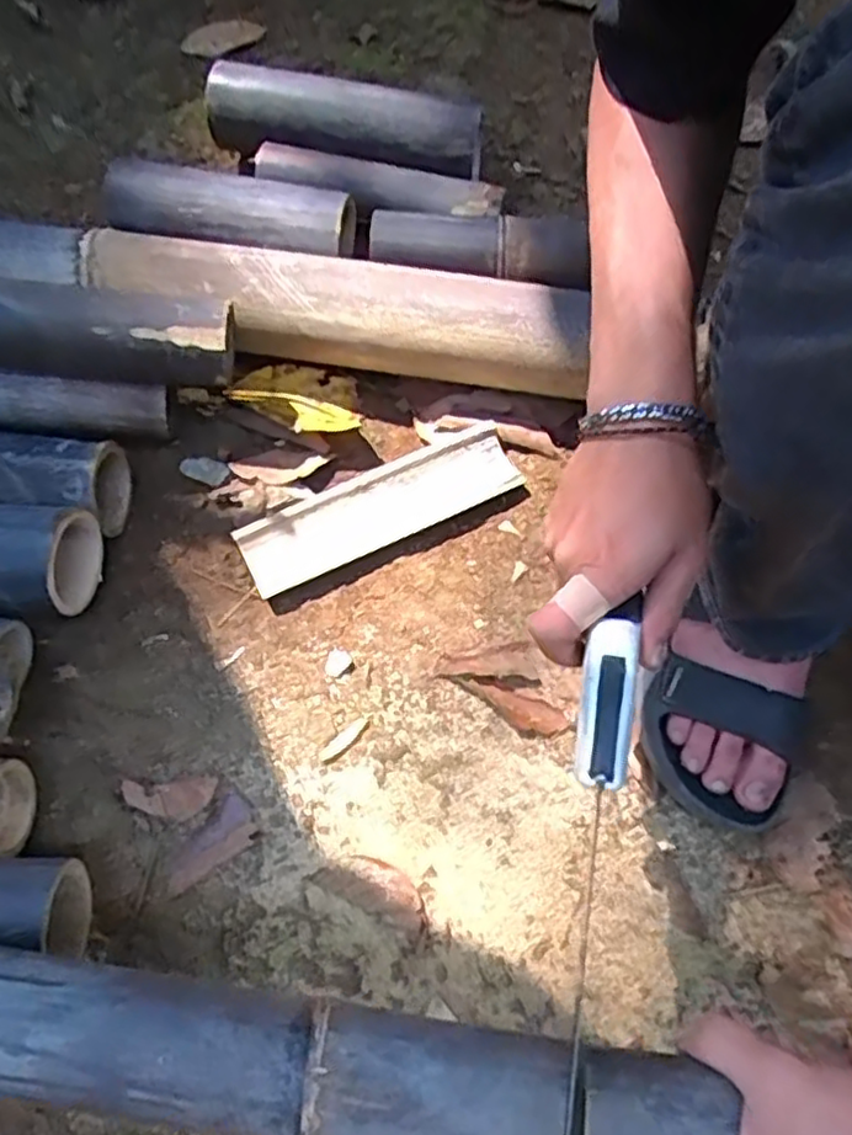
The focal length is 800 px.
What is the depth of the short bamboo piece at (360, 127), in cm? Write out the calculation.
Endpoints: (205, 103), (480, 143)
Real span ≈ 26.0 cm
Span in pixels = sqrt((480 - 205)^2 + (143 - 103)^2) = 278 px
Distance from the camera = focal length * real span / span in pixels = 800 * 26.0 / 278 = 74.8 cm
